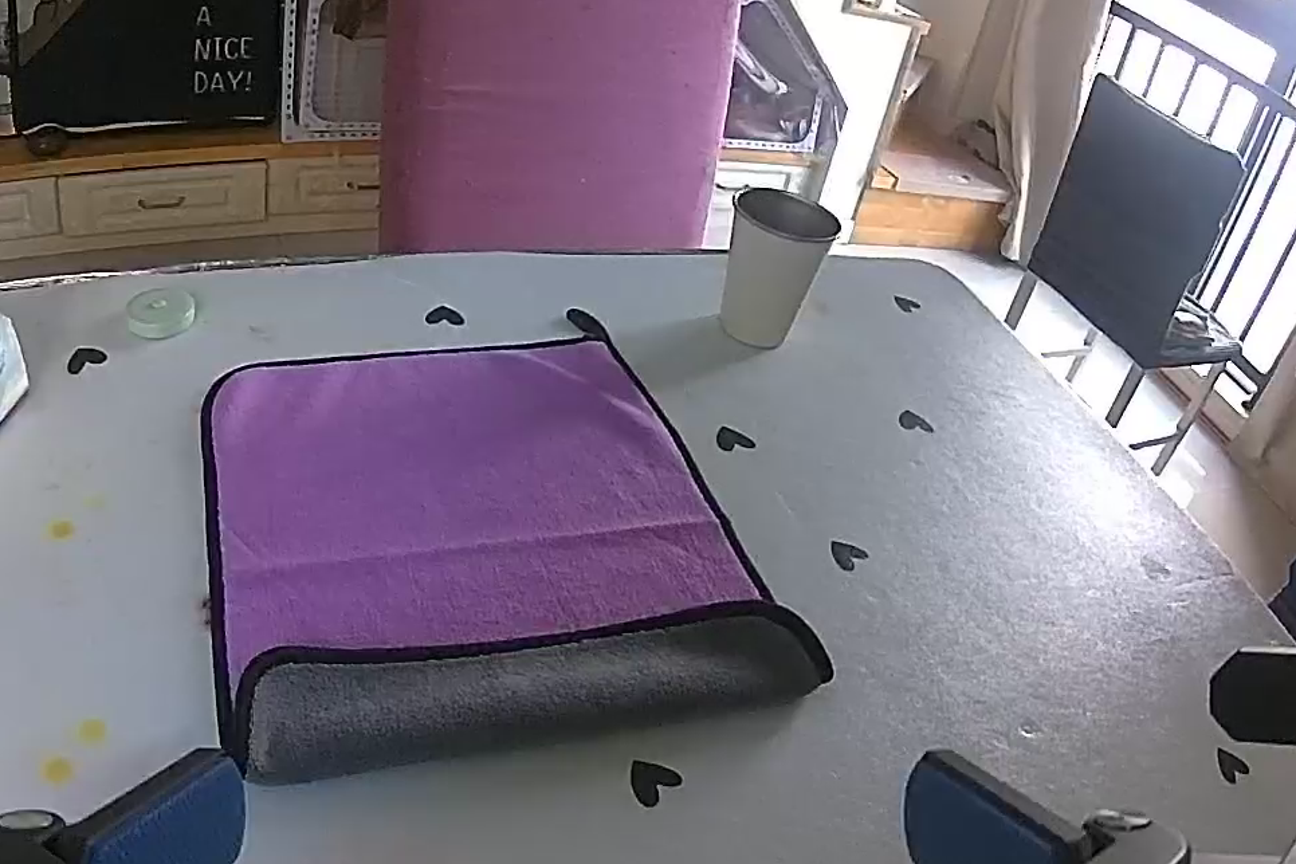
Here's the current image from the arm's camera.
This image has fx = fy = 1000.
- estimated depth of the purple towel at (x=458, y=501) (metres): 0.57
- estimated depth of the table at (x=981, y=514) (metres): 0.65
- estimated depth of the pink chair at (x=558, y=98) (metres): 1.95
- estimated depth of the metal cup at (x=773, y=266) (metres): 0.71
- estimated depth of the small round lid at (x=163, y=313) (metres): 0.66
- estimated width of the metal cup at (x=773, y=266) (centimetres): 7
